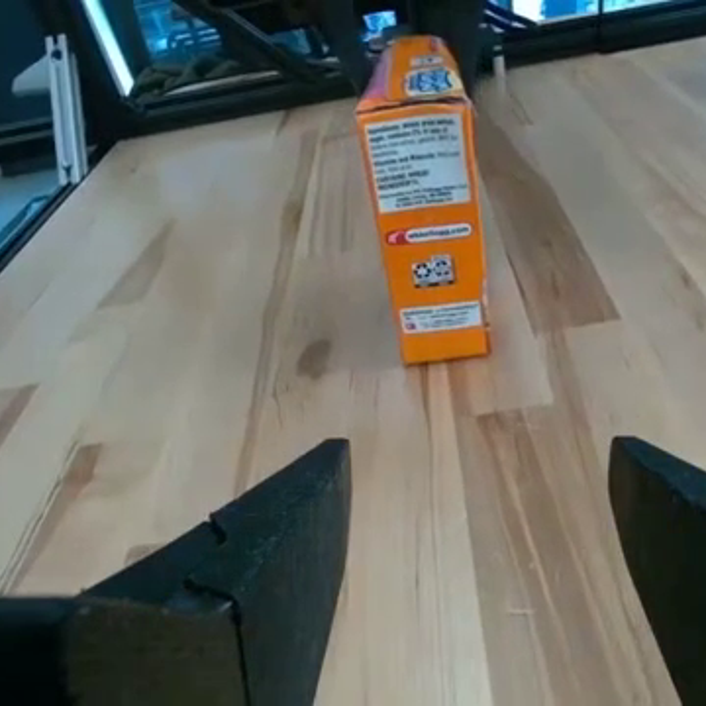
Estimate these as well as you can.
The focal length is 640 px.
The orange box at pixel (412,114) is approximately 4.1 cm in width.
In this image, the depth of the orange box at pixel (412,114) is roughly 23.0 cm.
The longest measurement of the orange box at pixel (412,114) is around 14.2 cm.
